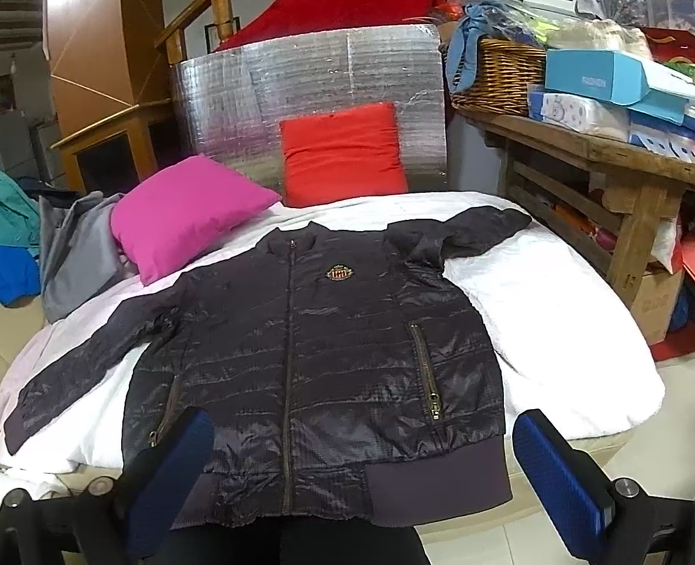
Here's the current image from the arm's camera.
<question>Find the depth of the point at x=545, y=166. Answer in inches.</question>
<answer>The estimated depth of the point at x=545, y=166 from the camera is 42.9 inches.</answer>
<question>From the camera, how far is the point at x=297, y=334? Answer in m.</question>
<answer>The distance between the lens and the point at x=297, y=334 is 0.503 meters.</answer>
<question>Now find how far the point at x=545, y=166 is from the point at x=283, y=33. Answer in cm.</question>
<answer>The straight-line distance between the point at x=283, y=33 and the point at x=545, y=166 is 105.2 centimeters.</answer>
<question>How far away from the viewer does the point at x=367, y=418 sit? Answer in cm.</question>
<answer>In camera coordinates, the point at x=367, y=418 has a depth of 36.5 centimeters.</answer>
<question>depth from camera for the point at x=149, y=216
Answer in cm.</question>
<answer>Measured from the camera, the point at x=149, y=216 is 81.0 centimeters away.</answer>
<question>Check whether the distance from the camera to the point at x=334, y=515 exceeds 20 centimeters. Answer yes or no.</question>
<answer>yes</answer>
